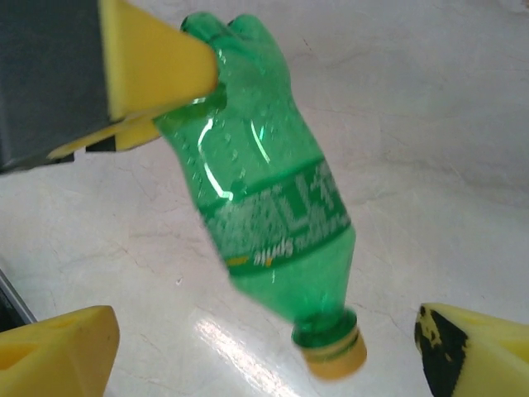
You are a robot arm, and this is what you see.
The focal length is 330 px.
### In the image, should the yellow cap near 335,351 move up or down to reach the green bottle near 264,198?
up

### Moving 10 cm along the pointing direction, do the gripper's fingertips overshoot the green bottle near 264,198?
yes

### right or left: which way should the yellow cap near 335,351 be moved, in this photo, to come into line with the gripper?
left

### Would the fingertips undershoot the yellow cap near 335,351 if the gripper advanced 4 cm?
no

